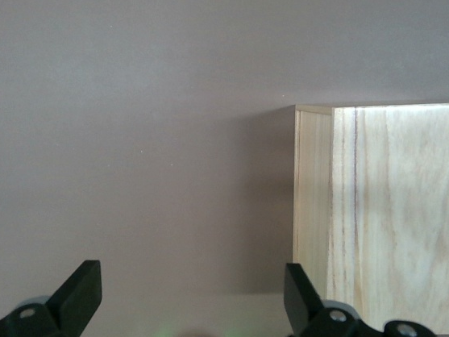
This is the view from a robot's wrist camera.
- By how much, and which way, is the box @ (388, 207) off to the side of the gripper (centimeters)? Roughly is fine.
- Right by 25cm.
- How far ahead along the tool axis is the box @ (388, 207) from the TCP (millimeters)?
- 264mm.
